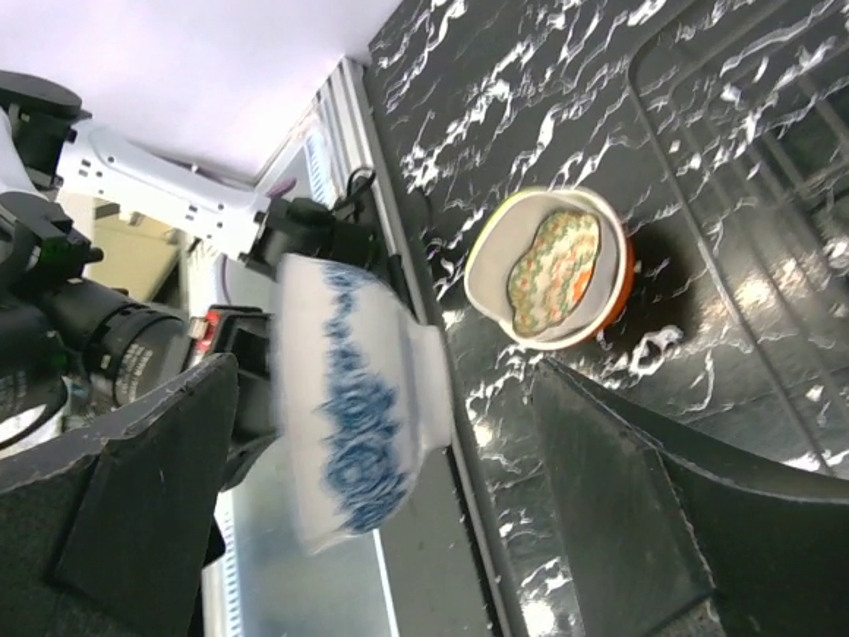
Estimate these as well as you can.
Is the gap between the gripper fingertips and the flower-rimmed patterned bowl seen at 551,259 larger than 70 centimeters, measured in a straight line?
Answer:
no
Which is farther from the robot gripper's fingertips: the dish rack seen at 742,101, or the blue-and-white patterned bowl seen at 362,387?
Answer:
the dish rack
